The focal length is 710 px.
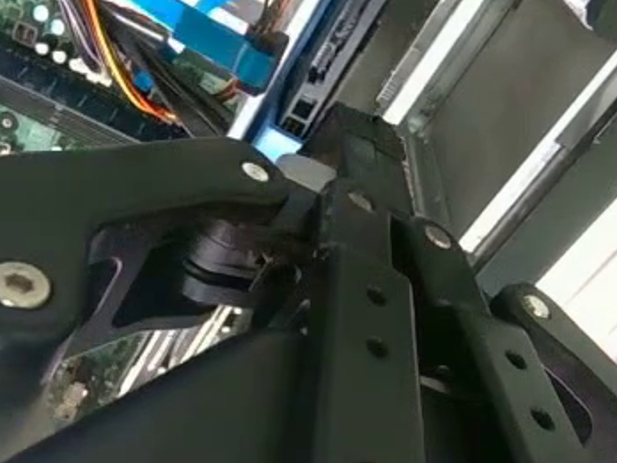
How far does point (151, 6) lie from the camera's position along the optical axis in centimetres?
16.4

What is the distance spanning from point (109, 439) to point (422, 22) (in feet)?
0.521

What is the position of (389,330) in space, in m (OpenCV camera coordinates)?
(0.010, 0.013, 0.090)

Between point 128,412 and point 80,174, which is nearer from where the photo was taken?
point 128,412

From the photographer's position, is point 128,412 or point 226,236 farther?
point 226,236

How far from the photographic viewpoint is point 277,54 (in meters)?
0.171

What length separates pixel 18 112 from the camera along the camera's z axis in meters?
0.365

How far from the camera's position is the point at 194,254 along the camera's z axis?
11.2 centimetres

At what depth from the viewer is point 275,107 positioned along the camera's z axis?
0.217 m

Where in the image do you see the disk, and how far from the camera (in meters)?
(335, 36), 0.201 meters

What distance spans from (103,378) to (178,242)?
39.2 centimetres

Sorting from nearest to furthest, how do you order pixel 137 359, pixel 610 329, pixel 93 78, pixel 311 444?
pixel 311 444 → pixel 93 78 → pixel 137 359 → pixel 610 329

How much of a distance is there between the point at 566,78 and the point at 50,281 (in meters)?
0.196

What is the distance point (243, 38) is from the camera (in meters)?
0.165

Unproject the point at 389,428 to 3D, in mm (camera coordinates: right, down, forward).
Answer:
(8, 21, 75)

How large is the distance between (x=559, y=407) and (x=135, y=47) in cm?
25.0

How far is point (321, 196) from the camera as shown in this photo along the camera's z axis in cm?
12.5

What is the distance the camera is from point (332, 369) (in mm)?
79
